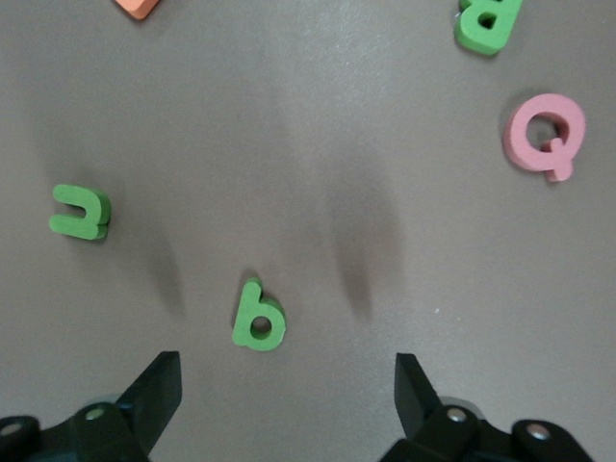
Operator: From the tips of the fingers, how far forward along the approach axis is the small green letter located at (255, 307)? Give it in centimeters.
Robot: 1.4 cm
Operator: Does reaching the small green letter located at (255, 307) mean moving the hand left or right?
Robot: Left
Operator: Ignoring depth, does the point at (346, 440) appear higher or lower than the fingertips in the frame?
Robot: Lower
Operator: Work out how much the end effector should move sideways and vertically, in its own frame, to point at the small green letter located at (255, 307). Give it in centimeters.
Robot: 1.6 cm to the left, then 2.7 cm up
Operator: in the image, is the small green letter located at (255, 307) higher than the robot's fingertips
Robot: Yes
